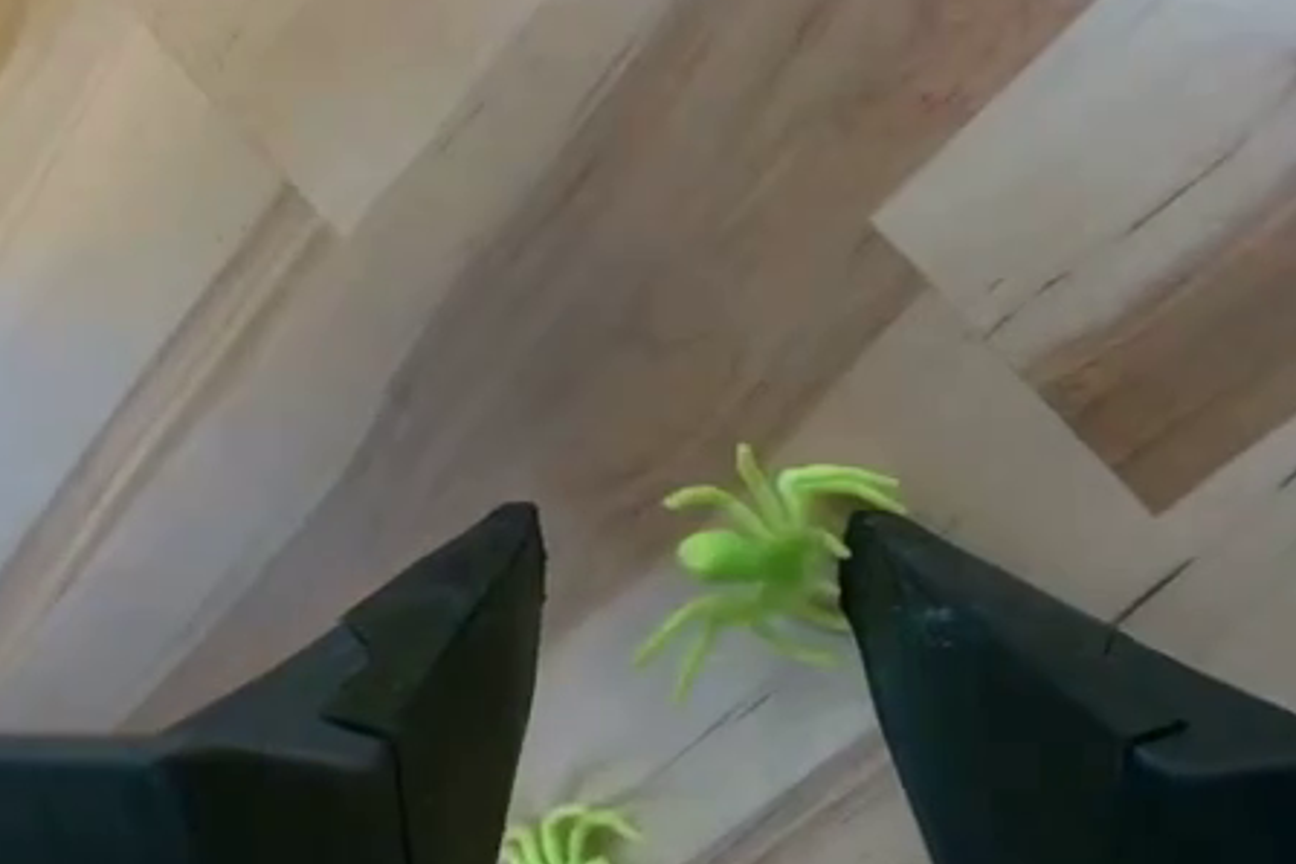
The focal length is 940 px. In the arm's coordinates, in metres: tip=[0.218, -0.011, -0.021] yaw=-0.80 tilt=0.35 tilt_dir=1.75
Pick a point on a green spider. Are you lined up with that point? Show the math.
Green spider: pixel (766, 558)
Going straight down, the gripper lands at: (716, 554)
Gap right in the image ~ 0.007 m
Gap up in the image ~ 0.002 m
Image right, in the arm's axes = (cos(yaw), sin(yaw)) = (cos(-0.80), sin(-0.80)) = (0.697, -0.717)
Image up, in the arm's axes = (-sin(yaw), cos(yaw)) = (0.717, 0.697)
Move = gap right * image right + gap up * image up = 0.007 * (0.697, -0.717) + 0.002 * (0.717, 0.697) = (0.006, -0.004) m
New position = tip + move = (0.218, -0.011) + (0.006, -0.004) = (0.224, -0.015) m
Distance to move = sqrt(0.006**2 + (-0.004)**2) = 0.007 m
Lined up (within 0.02 m)? 0.007 < 0.02, so yes
